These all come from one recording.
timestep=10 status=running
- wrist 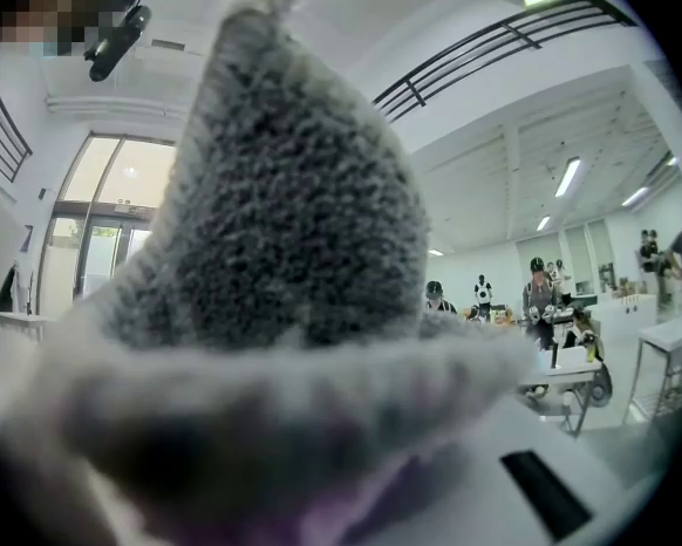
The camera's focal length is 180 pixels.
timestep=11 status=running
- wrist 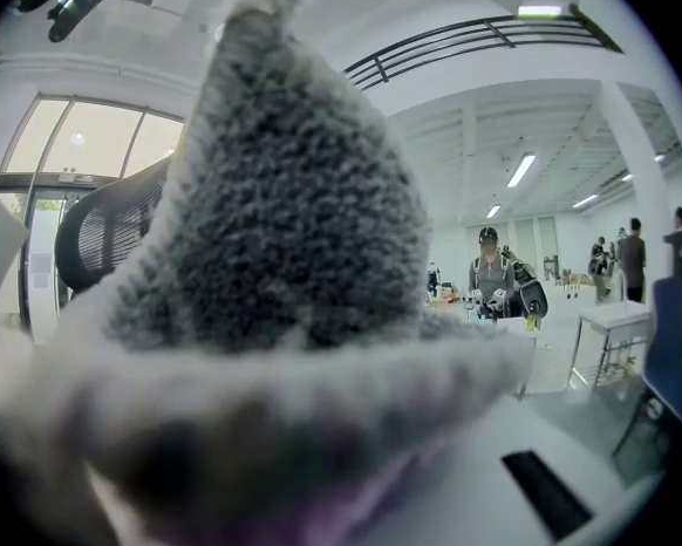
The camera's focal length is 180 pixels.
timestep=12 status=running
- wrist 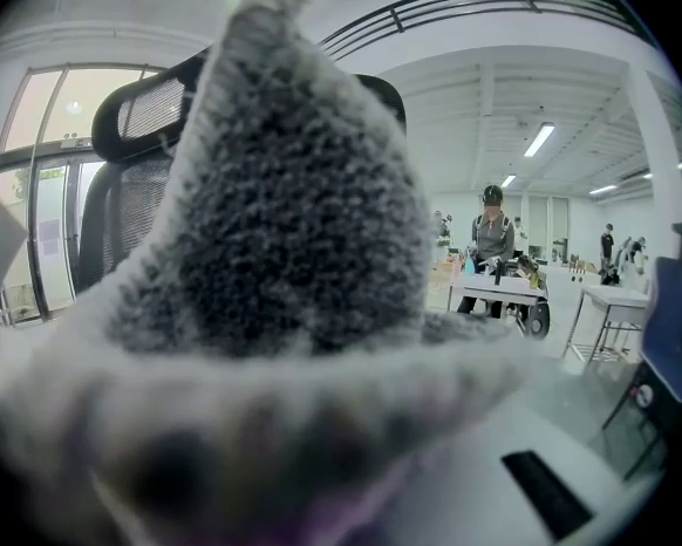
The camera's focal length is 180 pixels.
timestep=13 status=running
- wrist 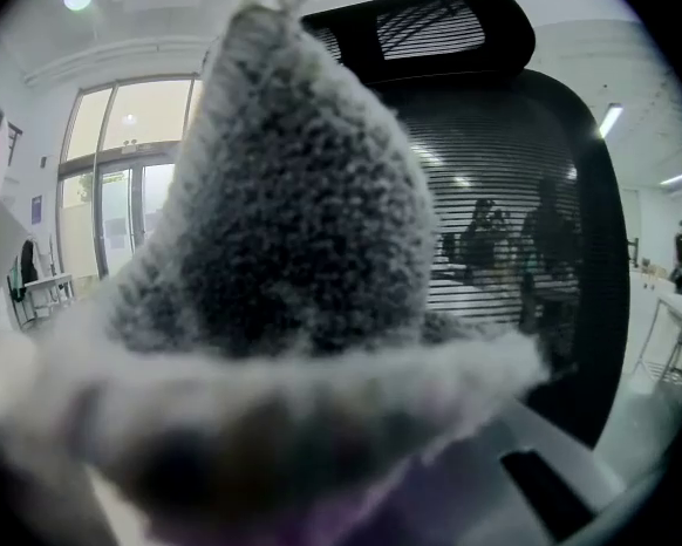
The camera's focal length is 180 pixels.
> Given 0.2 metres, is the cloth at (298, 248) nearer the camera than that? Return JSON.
{"estimate": true}
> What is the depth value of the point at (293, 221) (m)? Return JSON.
{"estimate_m": 0.06}
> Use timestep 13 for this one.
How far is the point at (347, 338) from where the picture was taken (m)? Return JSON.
{"estimate_m": 0.07}
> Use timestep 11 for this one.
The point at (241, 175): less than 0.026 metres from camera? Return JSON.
{"estimate": false}
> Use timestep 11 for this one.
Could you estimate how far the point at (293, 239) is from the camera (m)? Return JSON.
{"estimate_m": 0.07}
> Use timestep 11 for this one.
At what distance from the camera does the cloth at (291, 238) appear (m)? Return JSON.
{"estimate_m": 0.07}
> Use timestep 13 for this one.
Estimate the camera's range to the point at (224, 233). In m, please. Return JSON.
{"estimate_m": 0.06}
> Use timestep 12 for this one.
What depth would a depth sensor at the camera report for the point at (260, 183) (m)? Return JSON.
{"estimate_m": 0.05}
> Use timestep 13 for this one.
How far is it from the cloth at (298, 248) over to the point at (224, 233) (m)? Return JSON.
{"estimate_m": 0.03}
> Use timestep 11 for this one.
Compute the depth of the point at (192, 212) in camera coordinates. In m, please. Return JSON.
{"estimate_m": 0.06}
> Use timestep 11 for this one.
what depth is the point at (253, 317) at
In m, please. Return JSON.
{"estimate_m": 0.07}
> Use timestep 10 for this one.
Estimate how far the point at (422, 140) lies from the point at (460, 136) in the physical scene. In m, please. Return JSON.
{"estimate_m": 0.33}
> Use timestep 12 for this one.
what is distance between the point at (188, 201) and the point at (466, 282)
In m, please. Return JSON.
{"estimate_m": 1.46}
